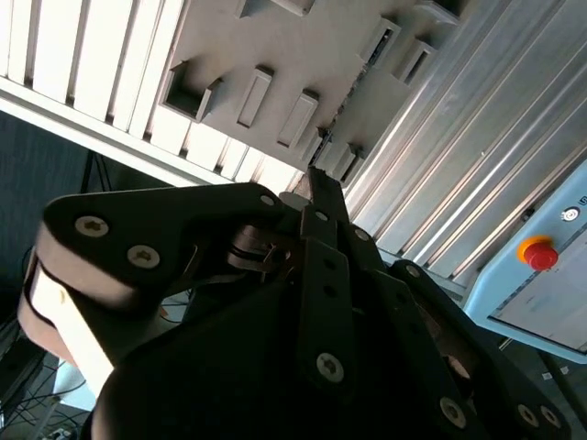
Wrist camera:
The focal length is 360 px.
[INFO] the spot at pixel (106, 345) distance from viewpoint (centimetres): 6.8
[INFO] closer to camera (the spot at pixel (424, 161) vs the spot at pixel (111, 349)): spot at pixel (111, 349)
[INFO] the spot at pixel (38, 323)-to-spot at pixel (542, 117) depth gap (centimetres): 26.0
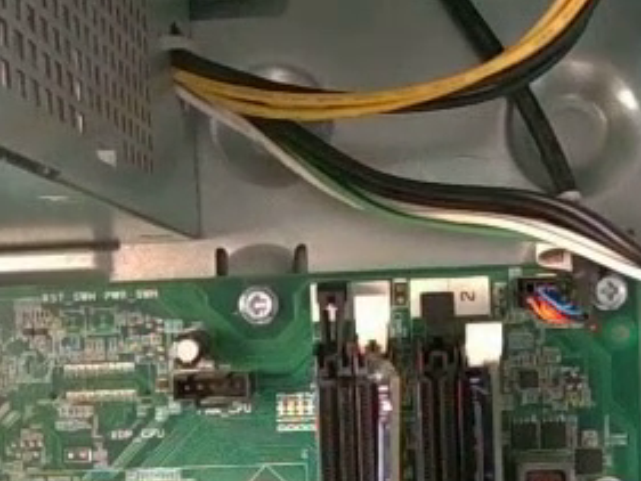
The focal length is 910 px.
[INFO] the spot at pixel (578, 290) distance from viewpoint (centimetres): 18.4
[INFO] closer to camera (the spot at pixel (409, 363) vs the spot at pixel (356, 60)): spot at pixel (409, 363)
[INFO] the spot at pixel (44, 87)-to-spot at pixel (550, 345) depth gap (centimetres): 7.7
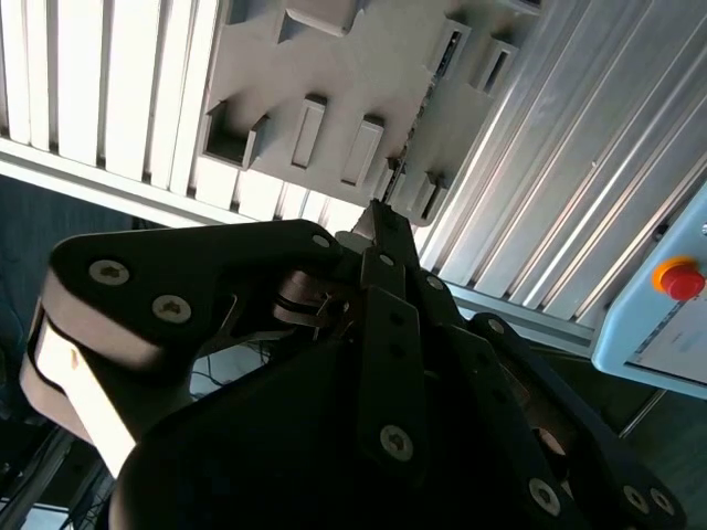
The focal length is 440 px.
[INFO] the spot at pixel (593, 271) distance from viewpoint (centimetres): 41.8
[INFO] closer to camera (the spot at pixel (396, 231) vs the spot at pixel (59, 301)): spot at pixel (59, 301)
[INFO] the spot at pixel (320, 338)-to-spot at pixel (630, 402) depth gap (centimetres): 145.6
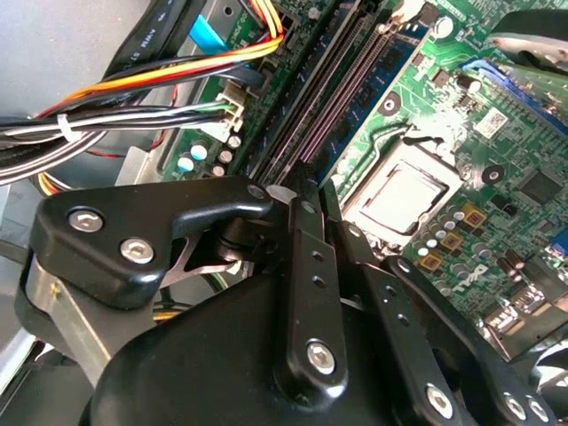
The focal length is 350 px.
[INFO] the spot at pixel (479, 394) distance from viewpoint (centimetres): 8.4
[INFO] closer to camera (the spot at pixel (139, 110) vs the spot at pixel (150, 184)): spot at pixel (150, 184)
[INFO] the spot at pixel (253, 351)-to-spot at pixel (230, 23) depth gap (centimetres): 8.6
